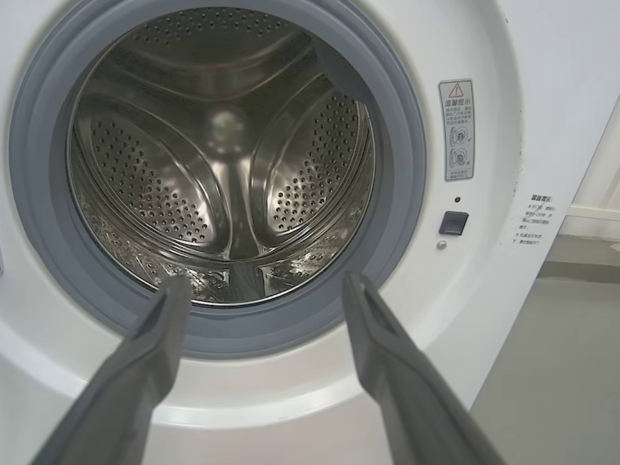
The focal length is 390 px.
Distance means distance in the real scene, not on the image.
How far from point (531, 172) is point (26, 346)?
0.47 metres

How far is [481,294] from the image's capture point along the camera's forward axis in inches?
14.99

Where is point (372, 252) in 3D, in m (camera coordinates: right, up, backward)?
(0.057, -0.019, -0.361)

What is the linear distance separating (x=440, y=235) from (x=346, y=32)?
196 millimetres

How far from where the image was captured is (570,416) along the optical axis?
2.737 feet

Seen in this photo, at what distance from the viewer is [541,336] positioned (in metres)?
1.08

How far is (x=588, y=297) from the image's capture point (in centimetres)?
129.2

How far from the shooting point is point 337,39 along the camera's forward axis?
26.5 centimetres

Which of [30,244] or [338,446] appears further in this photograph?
[338,446]

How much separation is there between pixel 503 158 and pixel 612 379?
3.036 ft

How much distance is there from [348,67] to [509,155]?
151 millimetres

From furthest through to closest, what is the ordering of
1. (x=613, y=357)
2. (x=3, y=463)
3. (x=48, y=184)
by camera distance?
(x=613, y=357), (x=3, y=463), (x=48, y=184)

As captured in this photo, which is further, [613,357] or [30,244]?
[613,357]

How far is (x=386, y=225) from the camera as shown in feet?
1.14

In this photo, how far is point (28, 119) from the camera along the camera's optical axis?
243mm

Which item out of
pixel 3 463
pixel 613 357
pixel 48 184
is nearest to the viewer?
pixel 48 184

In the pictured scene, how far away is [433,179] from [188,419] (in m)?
0.34

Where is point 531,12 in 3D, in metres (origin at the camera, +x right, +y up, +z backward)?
(0.154, 0.153, -0.274)

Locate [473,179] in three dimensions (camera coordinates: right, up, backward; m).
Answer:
(0.140, 0.046, -0.344)

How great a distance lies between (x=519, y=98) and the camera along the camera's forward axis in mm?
302

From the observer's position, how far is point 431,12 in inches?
10.69

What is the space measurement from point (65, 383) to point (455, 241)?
0.39 m

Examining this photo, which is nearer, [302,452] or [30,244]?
[30,244]
